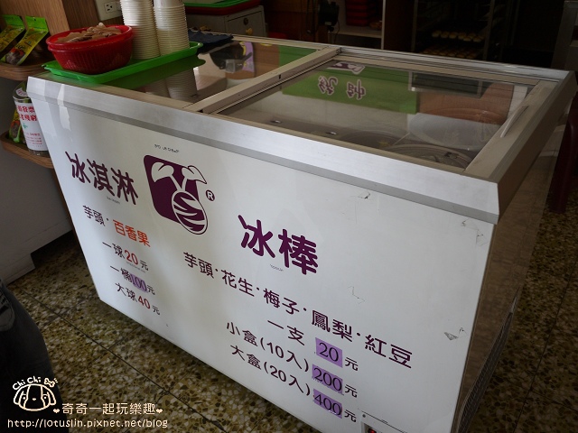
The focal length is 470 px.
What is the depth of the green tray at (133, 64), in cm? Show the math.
Endpoints: (44, 69), (202, 47)
True size ≈ 45.4 cm
Apparent size = √((202 − 44)² + (69 − 47)²) = 160 px
Distance = focal length × true size ÷ apparent size = 470 × 45.4 ÷ 160 = 133.4 cm
